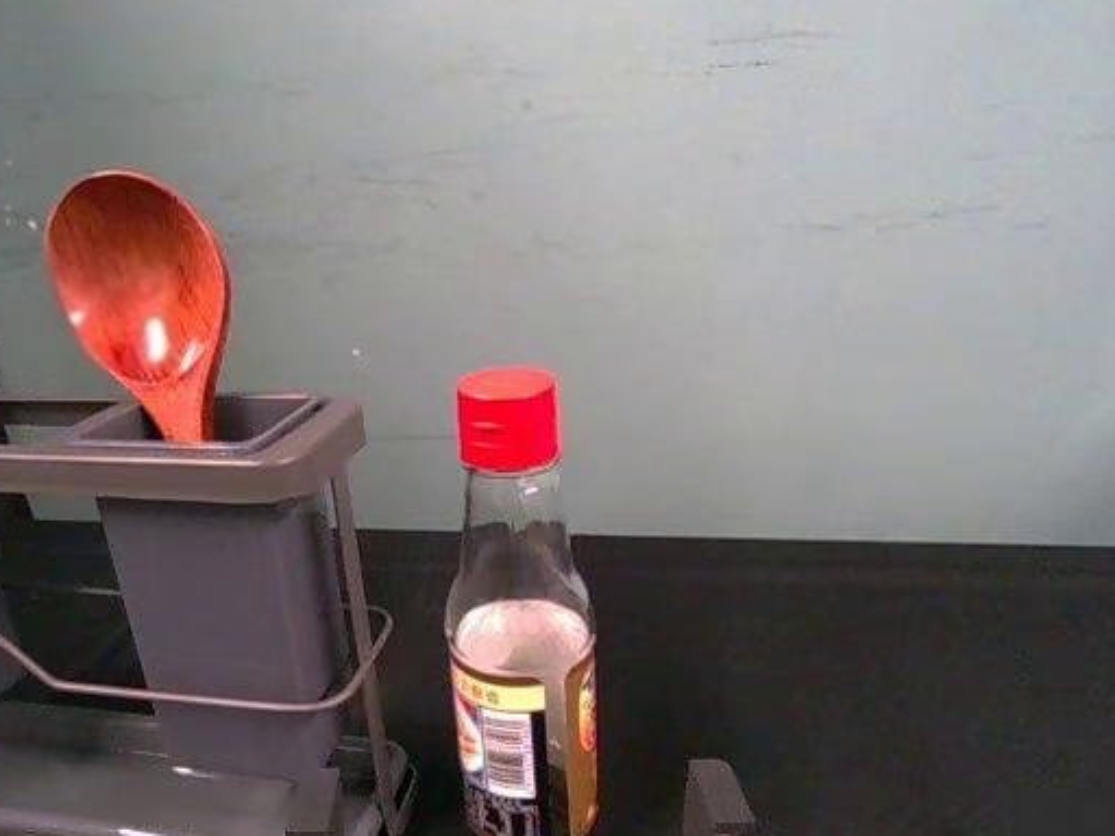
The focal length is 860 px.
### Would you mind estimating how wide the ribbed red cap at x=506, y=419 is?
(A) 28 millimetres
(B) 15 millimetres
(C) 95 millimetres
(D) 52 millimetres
A

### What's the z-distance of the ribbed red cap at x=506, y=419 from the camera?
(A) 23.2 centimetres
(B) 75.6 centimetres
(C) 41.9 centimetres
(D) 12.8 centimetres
A

